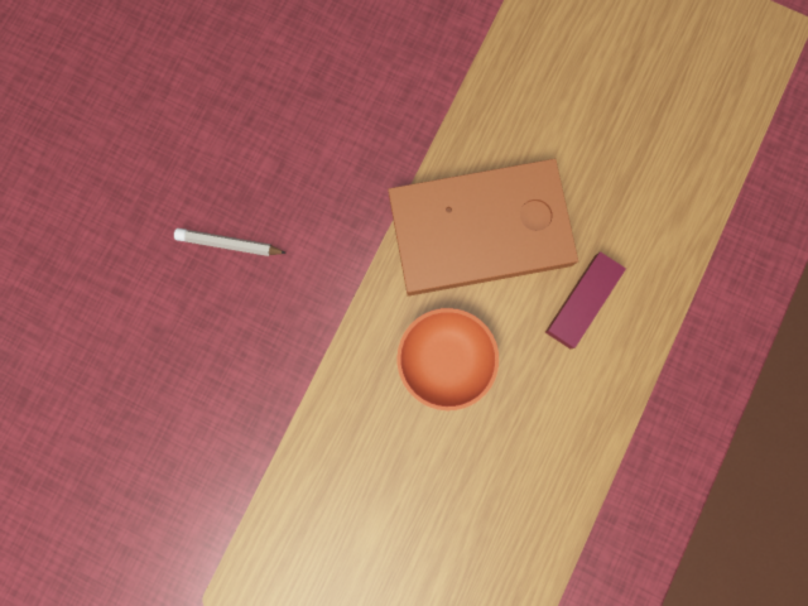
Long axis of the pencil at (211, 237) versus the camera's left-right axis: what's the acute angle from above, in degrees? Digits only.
10

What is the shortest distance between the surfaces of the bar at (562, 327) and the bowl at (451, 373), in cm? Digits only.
4

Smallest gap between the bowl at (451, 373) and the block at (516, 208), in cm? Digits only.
2

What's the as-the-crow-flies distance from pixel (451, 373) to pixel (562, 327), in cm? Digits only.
10

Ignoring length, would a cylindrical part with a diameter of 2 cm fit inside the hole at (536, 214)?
yes

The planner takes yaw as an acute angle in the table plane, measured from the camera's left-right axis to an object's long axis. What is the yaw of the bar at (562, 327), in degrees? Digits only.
56

